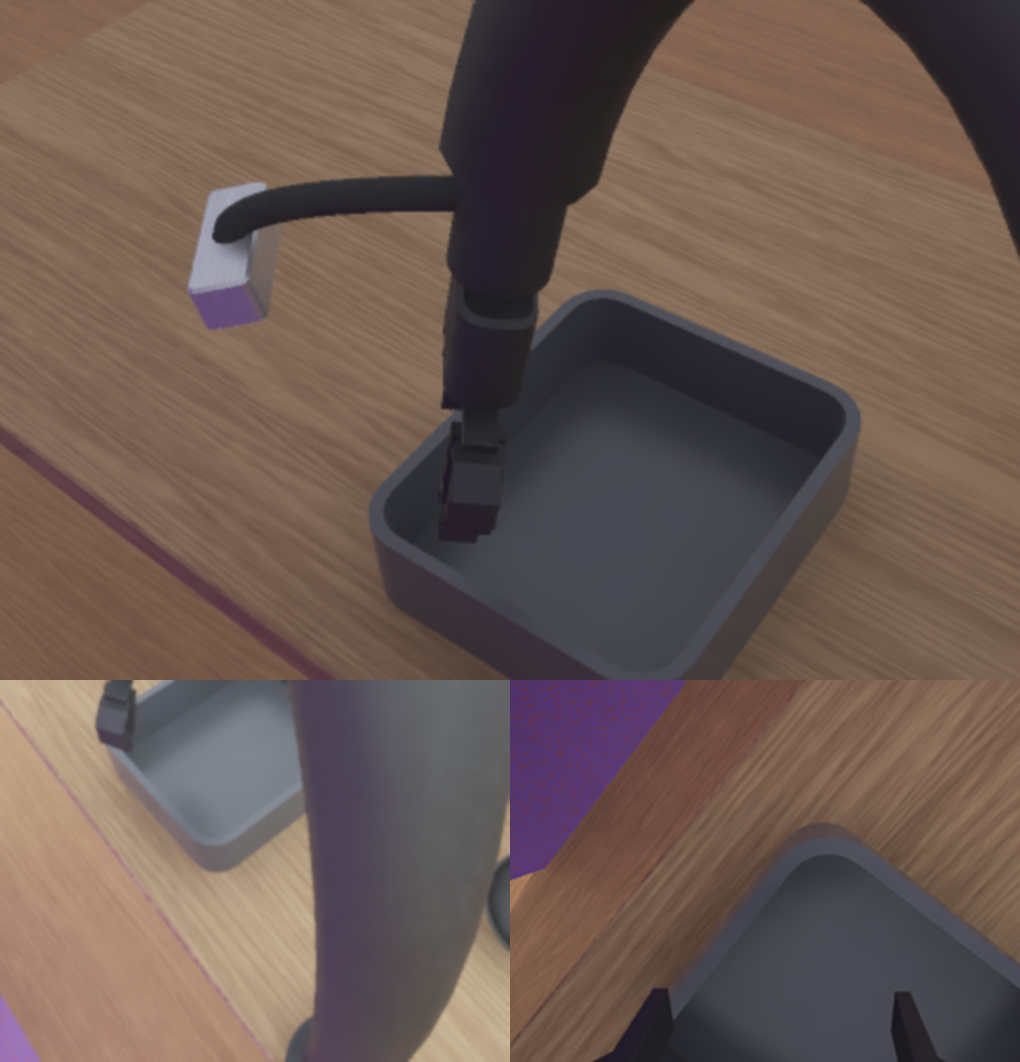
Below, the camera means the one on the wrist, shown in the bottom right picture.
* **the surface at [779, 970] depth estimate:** 24.8 cm
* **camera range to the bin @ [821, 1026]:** 25.4 cm
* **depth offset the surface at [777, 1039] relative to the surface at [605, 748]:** -64.1 cm
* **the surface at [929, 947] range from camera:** 23.5 cm
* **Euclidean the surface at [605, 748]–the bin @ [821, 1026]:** 84.2 cm
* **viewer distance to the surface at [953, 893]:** 22.8 cm
